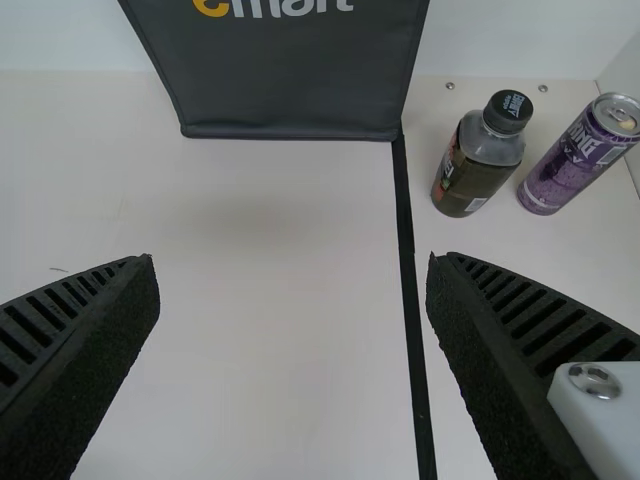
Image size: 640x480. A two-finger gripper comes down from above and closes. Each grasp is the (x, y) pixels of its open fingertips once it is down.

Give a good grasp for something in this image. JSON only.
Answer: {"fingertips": [[453, 114], [539, 150]]}

